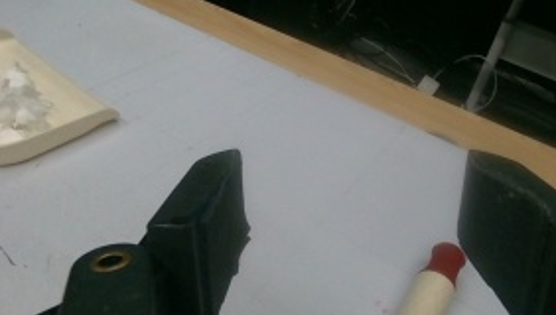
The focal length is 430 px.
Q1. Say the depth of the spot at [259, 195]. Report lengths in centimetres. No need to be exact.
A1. approx. 31 centimetres

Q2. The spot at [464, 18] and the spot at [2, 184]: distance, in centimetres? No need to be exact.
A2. approx. 161 centimetres

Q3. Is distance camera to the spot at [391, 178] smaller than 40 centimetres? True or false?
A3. true

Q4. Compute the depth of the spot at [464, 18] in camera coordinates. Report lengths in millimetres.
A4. approx. 1545 millimetres

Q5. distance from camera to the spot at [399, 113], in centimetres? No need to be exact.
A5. approx. 43 centimetres

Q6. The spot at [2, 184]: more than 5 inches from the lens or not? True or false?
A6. true

